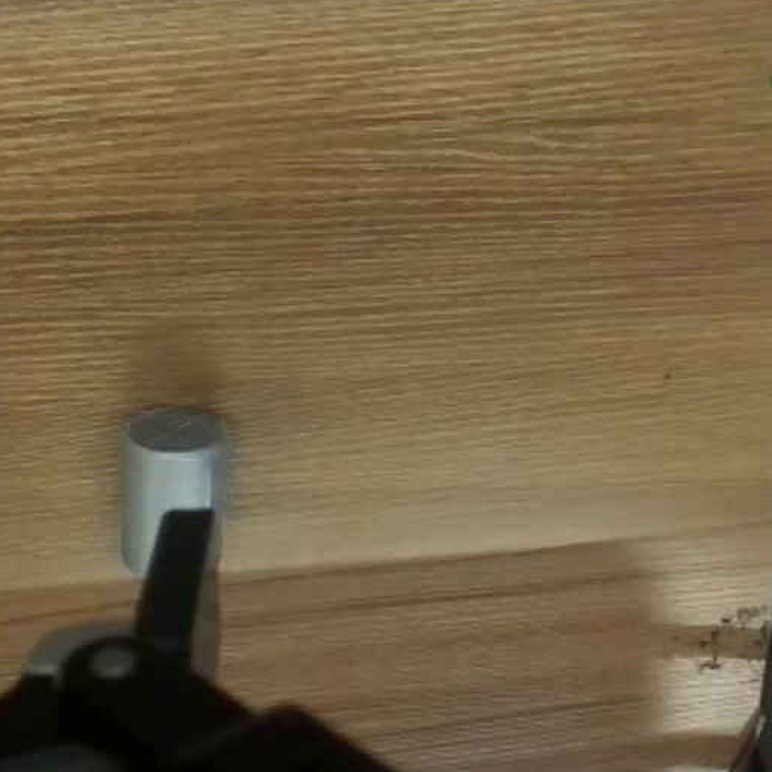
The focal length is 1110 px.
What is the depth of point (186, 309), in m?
0.445
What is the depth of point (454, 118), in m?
0.422
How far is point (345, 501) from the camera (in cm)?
49.2
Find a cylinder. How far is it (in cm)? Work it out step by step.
Pixel: (173, 439)
Edges: (123, 491), (223, 491)
Apparent size = 223 - 123 = 100 px
Actual size ~ 4.1 cm
Distance = focal length * actual size / apparent size = 1110 * 4.1 / 100 = 45.5 cm
